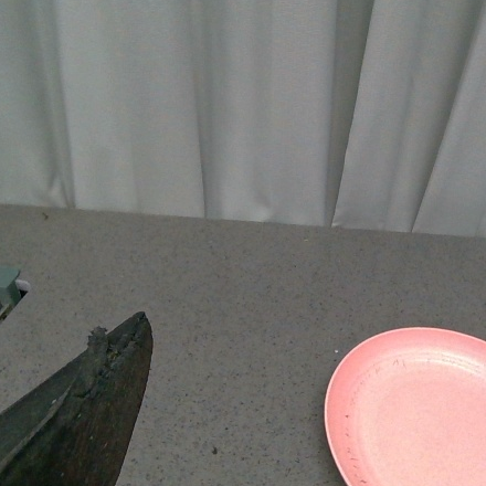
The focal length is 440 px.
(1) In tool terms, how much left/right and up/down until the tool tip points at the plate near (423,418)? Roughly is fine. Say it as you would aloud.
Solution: Right: four inches, down: eleven inches.
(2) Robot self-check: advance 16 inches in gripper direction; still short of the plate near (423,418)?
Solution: No.
